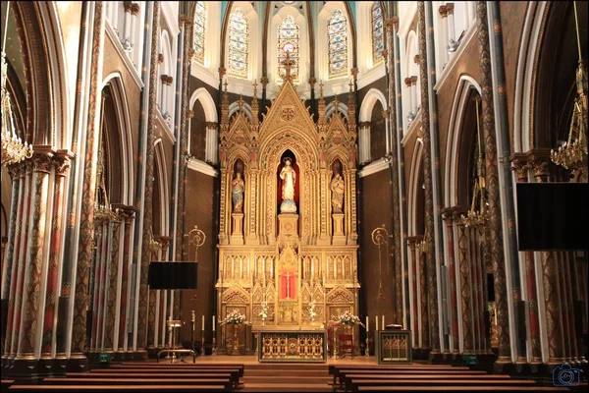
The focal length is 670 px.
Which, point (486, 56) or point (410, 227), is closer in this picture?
point (486, 56)

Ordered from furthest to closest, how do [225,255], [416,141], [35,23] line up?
[225,255], [416,141], [35,23]

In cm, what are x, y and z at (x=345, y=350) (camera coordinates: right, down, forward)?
(190, 578, 2534)

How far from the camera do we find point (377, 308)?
1123 inches

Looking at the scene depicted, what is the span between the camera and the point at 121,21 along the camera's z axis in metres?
19.8

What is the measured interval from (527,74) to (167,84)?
15014mm

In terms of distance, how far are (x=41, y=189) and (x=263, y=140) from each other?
57.0ft

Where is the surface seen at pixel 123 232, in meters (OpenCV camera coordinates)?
(-4.99, 1.04, 19.59)

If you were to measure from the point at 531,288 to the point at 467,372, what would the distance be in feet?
8.16

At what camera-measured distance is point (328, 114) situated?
107 ft

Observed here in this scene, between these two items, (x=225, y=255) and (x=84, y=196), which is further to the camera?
(x=225, y=255)

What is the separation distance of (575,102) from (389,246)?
54.5ft

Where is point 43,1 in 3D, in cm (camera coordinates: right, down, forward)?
(-501, -389, 1344)

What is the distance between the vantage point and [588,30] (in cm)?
1427

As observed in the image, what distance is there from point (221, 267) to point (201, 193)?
3.41 meters

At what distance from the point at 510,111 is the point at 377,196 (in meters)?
15.2

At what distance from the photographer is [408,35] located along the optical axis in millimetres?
26453

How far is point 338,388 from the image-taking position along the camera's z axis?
14047 mm

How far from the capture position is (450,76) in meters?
20.0

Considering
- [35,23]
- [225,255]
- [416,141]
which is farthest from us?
[225,255]

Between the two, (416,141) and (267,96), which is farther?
(267,96)

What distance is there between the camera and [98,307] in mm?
18812

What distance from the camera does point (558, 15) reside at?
13039 mm
